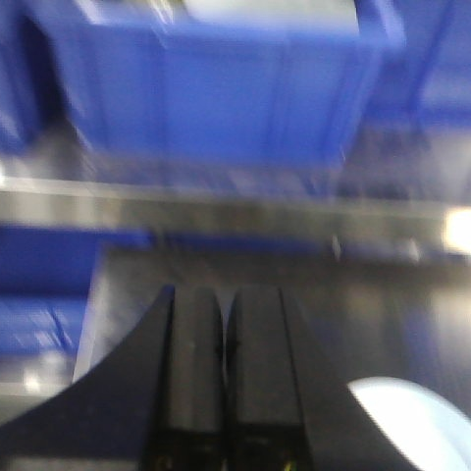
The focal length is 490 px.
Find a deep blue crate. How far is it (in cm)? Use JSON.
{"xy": [183, 87], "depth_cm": 50.1}
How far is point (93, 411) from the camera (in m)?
0.070
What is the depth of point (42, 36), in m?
0.552
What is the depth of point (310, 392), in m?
0.080
